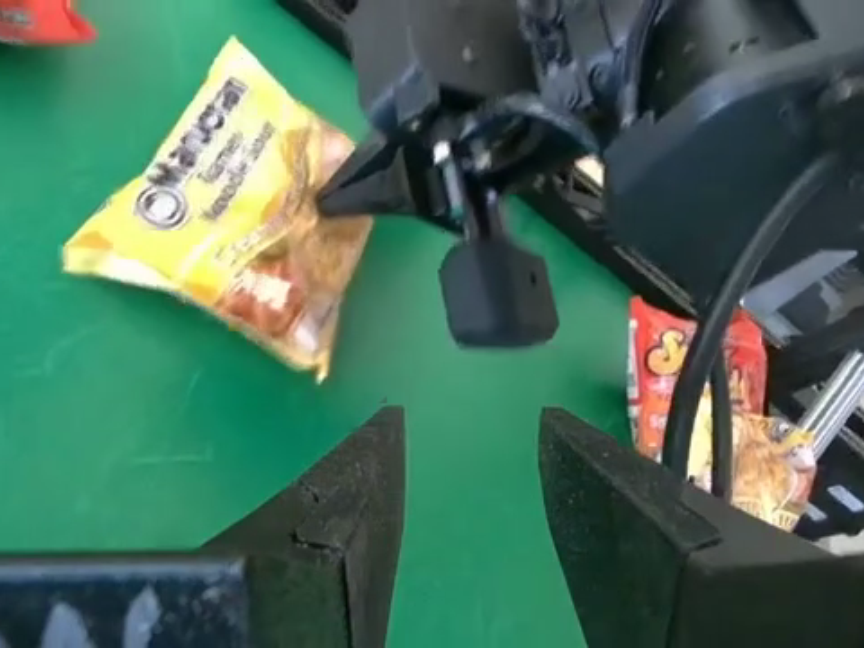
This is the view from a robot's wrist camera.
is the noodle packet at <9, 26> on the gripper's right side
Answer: no
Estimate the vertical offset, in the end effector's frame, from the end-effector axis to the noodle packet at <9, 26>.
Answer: up 9.5 centimeters
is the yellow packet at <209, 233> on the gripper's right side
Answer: no
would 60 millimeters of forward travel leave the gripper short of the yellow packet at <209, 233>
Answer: yes
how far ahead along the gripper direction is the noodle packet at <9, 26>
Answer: 19.0 centimeters
